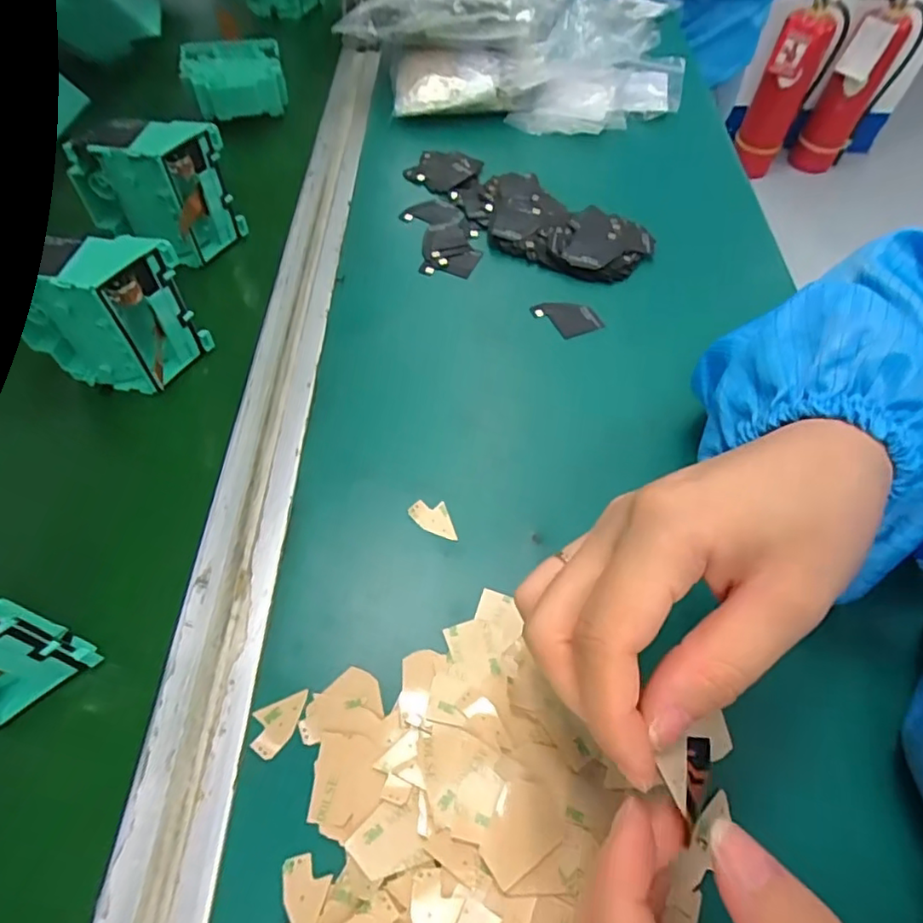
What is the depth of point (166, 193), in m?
0.34
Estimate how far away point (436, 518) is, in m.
0.28
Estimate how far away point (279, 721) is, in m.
0.22
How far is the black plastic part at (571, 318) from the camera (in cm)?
35.3
